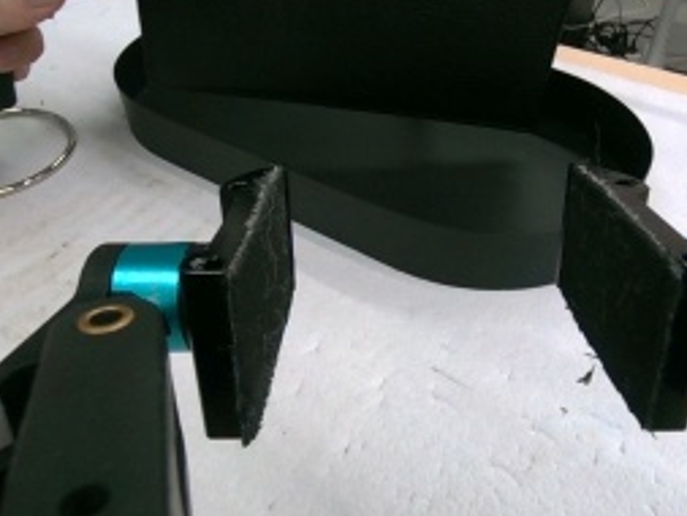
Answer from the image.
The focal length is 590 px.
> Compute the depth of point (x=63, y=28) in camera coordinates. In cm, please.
45.0 centimetres
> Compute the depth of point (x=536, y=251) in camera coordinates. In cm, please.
22.0 centimetres
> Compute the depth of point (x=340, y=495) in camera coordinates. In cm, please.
17.7 centimetres
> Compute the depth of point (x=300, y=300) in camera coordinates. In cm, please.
23.6 centimetres
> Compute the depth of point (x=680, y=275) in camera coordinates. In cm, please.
7.3 centimetres
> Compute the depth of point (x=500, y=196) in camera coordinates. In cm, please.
28.2 centimetres
